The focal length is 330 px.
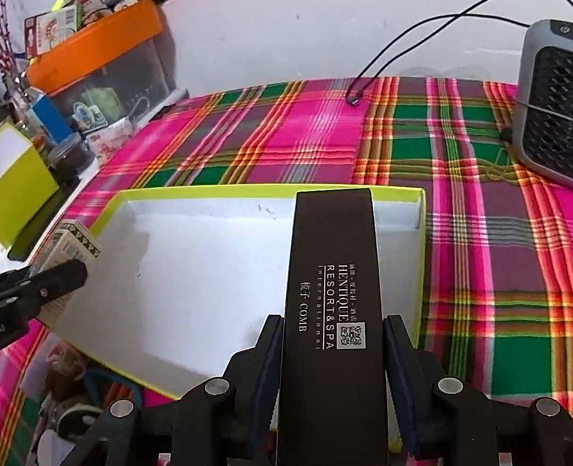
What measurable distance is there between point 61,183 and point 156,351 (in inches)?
16.72

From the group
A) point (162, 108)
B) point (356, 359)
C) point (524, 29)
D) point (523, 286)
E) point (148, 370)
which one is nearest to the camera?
point (356, 359)

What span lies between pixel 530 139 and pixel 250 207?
0.750ft

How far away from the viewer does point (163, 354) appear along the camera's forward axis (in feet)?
0.646

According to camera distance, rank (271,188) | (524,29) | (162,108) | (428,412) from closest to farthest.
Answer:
(428,412)
(271,188)
(524,29)
(162,108)

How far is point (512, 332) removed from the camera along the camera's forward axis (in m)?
0.143

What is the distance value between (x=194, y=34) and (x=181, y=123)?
0.778 ft

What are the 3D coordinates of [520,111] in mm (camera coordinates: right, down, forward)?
(179, -98, 195)

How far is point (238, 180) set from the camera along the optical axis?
1.008 ft

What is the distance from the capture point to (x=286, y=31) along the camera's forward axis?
0.499m

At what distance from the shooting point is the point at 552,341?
0.427ft

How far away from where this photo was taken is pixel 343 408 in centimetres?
9.2

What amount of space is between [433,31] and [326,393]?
53.8cm

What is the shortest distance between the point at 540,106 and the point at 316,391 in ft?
0.790

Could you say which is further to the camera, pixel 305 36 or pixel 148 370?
pixel 305 36

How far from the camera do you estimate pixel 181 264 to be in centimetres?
24.7

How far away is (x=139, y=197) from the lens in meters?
0.294

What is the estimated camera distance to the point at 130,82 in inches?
20.28

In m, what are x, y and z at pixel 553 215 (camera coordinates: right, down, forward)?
(0.194, -0.014, 0.181)

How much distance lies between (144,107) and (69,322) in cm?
45.7

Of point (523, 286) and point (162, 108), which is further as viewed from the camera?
point (162, 108)

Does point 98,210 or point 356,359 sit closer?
point 356,359

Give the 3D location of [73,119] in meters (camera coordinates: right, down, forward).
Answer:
(-0.443, -0.227, 0.534)
